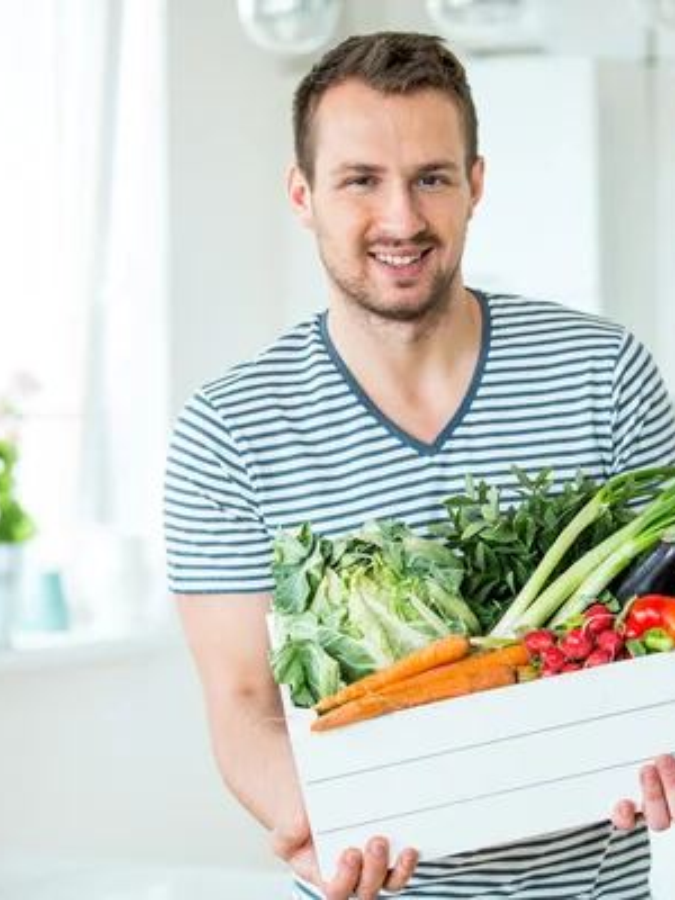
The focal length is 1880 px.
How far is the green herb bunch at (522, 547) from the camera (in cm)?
170.1
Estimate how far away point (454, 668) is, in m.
1.575
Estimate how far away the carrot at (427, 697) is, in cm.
154.4
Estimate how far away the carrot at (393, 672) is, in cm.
155.6
